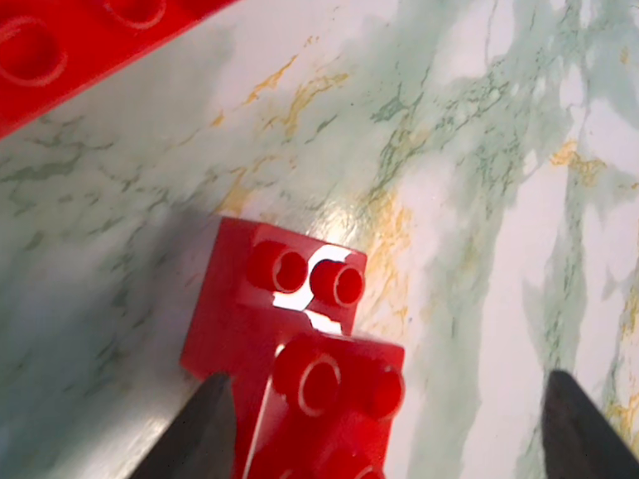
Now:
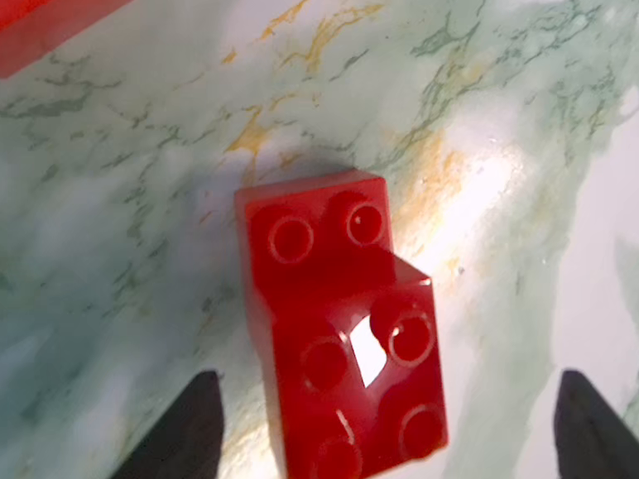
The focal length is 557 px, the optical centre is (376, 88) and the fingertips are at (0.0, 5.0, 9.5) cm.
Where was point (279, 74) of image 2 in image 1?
[261, 136]
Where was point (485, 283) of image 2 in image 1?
[428, 329]
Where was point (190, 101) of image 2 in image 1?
[180, 163]
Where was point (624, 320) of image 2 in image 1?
[530, 353]
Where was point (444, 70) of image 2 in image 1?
[397, 135]
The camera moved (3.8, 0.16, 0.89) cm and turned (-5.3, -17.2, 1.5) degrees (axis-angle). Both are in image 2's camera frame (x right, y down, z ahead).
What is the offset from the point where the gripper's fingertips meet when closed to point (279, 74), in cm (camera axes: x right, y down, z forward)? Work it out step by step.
Same point in image 1: (261, 136)
Lens distortion: small
Corrected for the turn = (261, 136) rotated by (5.3, 17.2, -1.5) degrees = (431, 84)
Disparity in x = 431 - 279 = 152 px
Pixels from centre = 431 - 376 = 55 px
Depth = (focal length × move right - pixels from centre × move ahead) / disparity = (557 × 3.8 - 55 × 0.89) / 152 = (2116.6 - 48.95) / 152 = 2067.65 / 152 = 13.6 cm
Right of the camera = (x - centre x) × depth / focal length = (279 - 376) × 13.6 / 557 = -2.4 cm
Down from the camera = (y - centre y) × depth / focal length = (74 - 88) × 13.6 / 557 = -0.3 cm
From the fingertips = (right, down, depth) - fingertips = (-2.4, -0.3, 13.6) - (0.0, 5.0, 9.5) = (-2.4, -5.3, 4.1) cm
Would the fingertips close on that exact spot? no
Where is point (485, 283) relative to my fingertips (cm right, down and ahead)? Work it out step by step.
Same point in image 1: (428, 329)
Lens distortion: small
Corrected for the turn = (428, 329) rotated by (5.3, 17.2, -1.5) degrees = (608, 282)
Disparity in x = 608 - 485 = 123 px
Pixels from centre = 608 - 376 = 232 px
Depth = (focal length × move right - pixels from centre × move ahead) / disparity = (557 × 3.8 - 232 × 0.89) / 123 = (2116.6 - 206.48) / 123 = 1910.12 / 123 = 15.5 cm
Right of the camera ≈ 3.0 cm
Down from the camera ≈ 5.1 cm
From the fingertips = (right, down, depth) - fingertips = (3.0, 5.1, 15.5) - (0.0, 5.0, 9.5) = (3.0, 0.1, 6.0) cm
Would the fingertips close on that exact spot? no
